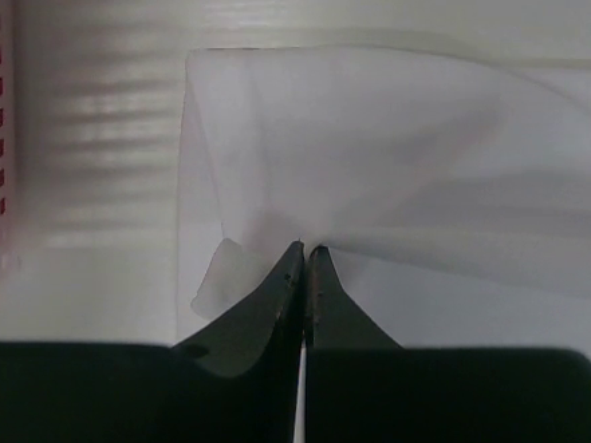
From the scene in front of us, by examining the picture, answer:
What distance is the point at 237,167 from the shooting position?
196mm

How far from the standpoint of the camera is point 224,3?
0.18 meters

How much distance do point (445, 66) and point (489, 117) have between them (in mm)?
24

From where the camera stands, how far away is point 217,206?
0.20 metres

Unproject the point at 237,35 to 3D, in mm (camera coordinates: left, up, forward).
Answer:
(21, 67, 186)

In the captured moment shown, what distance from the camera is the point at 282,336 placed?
8.5cm

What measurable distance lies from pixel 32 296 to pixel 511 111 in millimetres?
199

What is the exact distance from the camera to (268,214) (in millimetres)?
199

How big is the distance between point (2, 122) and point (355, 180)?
5.03 inches

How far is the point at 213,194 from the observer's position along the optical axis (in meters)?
0.20

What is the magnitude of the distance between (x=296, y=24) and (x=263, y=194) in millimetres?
63

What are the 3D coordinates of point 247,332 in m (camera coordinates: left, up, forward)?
(0.008, -0.018, 0.086)

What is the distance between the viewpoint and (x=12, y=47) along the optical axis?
0.19 m

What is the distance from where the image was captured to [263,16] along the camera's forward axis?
18.4 cm

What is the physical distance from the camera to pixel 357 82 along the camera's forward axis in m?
0.18

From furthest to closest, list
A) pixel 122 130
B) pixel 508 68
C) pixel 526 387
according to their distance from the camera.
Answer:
pixel 122 130
pixel 508 68
pixel 526 387

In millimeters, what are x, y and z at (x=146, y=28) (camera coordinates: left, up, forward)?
(53, 70, 189)

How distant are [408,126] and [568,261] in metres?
0.08

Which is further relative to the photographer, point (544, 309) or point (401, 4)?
point (544, 309)

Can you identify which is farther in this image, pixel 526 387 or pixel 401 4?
pixel 401 4

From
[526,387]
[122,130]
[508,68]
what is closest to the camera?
[526,387]

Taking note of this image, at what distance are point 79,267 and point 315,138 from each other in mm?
108
